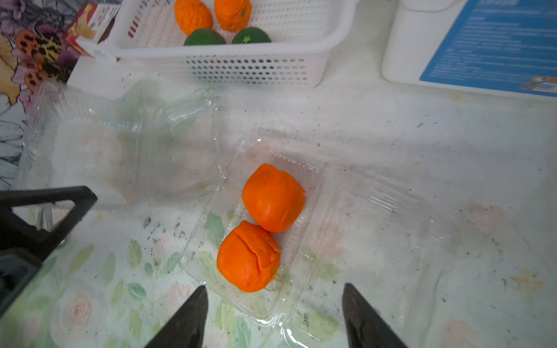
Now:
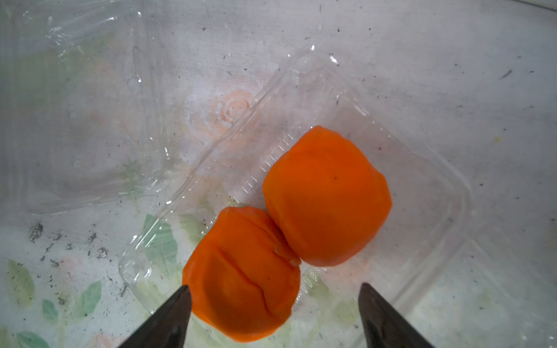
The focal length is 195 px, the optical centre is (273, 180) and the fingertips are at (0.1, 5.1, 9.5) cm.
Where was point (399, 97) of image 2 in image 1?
[355, 141]
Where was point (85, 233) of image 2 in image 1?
[173, 223]
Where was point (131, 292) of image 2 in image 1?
[196, 258]
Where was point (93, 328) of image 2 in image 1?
[172, 280]
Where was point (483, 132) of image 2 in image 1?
[408, 158]
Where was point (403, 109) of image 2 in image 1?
[358, 147]
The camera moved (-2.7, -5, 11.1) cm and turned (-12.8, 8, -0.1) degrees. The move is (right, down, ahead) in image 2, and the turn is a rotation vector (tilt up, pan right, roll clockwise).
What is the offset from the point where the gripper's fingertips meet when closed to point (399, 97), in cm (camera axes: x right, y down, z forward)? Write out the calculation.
Match in image 1: (355, 141)
Lens distortion: small
Corrected for the turn = (355, 141) rotated by (12.8, -8, 0.1) degrees = (329, 96)
Disparity in x = 329 - 399 = -70 px
Pixels from centre = 329 - 273 = 56 px
Depth = (focal length · move right - pixels from centre · move ahead) / disparity = (195 · (-2.7) - 56 · 11.1) / (-70) = (-526.5 - 621.6) / (-70) = -1148.1 / (-70) = 16.4 cm
Right of the camera ≈ 10.6 cm
Down from the camera ≈ -6.5 cm
Offset = (right, down, depth) - fingertips = (10.6, -6.5, 16.4) - (0.1, 5.1, 9.5) = (10.5, -11.6, 6.9) cm
Between the fingers? no
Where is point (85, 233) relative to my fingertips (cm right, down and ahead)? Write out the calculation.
Match in image 1: (173, 223)
Lens distortion: small
Corrected for the turn = (173, 223) rotated by (12.8, -8, 0.1) degrees = (139, 180)
Disparity in x = 139 - 85 = 54 px
Pixels from centre = 139 - 273 = -134 px
Depth = (focal length · move right - pixels from centre · move ahead) / disparity = (195 · (-2.7) - (-134) · 11.1) / 54 = (-526.5 - (-1487.4)) / 54 = 960.9 / 54 = 17.8 cm
Right of the camera ≈ -17.2 cm
Down from the camera ≈ 4.5 cm
Offset = (right, down, depth) - fingertips = (-17.2, 4.5, 17.8) - (0.1, 5.1, 9.5) = (-17.3, -0.6, 8.3) cm
Between the fingers? no
